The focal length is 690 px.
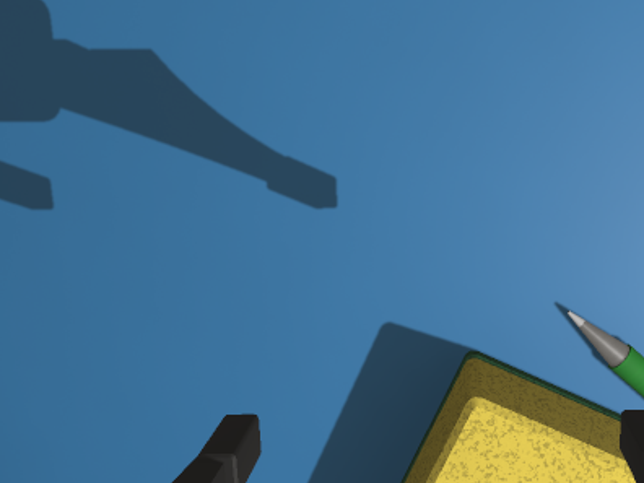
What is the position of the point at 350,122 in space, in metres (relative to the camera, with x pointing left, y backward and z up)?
(-0.010, -0.214, 0.037)

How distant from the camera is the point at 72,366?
25.0 centimetres

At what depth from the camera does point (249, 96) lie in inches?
8.60

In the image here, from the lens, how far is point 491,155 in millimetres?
208

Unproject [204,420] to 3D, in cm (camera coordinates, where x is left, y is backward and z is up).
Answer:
(3.9, -24.6, -6.1)

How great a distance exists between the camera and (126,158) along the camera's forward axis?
230 millimetres

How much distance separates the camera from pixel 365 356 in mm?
230

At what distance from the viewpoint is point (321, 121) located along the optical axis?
0.216 metres

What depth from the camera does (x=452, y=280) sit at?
219mm

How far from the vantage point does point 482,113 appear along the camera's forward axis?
0.206 metres

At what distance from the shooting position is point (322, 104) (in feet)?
0.704
